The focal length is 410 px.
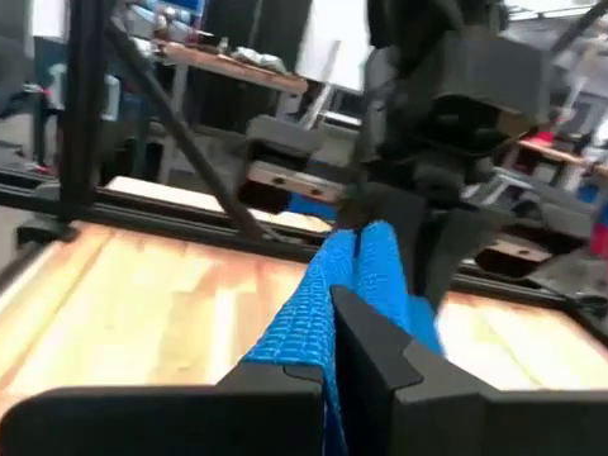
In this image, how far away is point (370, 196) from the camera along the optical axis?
7.41 inches

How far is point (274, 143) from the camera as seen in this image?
18.9 cm

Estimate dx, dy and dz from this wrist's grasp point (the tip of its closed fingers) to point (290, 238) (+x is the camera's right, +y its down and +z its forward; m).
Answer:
(-0.025, -0.004, 0.453)

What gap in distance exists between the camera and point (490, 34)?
0.167 meters

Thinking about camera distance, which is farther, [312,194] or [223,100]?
[223,100]

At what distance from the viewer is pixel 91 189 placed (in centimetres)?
49.1

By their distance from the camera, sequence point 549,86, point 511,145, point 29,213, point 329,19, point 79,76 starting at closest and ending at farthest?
point 549,86 → point 511,145 → point 79,76 → point 29,213 → point 329,19

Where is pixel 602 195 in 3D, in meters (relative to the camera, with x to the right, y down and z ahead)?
(2.101, -0.228, 2.947)

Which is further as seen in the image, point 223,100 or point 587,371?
point 223,100

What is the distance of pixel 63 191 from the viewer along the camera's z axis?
18.79 inches

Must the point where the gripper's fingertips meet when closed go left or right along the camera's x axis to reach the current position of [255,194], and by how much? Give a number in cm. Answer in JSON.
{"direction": "left", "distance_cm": 3.3}

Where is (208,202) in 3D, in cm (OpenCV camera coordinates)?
(-14.8, -4.0, 62.9)

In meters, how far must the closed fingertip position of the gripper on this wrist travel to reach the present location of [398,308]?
0.019

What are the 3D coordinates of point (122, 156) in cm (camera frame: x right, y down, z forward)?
(-100.5, -39.5, 222.5)

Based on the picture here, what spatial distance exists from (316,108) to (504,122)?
396.0 cm

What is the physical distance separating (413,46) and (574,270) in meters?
3.406

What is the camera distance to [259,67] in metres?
2.159

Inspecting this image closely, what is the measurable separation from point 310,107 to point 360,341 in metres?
4.062

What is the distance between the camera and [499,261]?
0.788 ft

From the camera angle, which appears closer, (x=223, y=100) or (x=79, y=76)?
(x=79, y=76)

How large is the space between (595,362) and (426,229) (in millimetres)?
479

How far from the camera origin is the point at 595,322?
23.82 inches

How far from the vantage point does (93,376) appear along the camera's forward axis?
11.57 inches

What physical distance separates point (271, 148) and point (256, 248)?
349mm

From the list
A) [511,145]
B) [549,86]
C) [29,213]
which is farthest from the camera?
[29,213]

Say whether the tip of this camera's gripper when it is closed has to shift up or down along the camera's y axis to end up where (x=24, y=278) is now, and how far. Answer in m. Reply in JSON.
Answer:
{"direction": "down", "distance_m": 0.028}

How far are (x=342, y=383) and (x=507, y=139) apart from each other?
14.8 cm
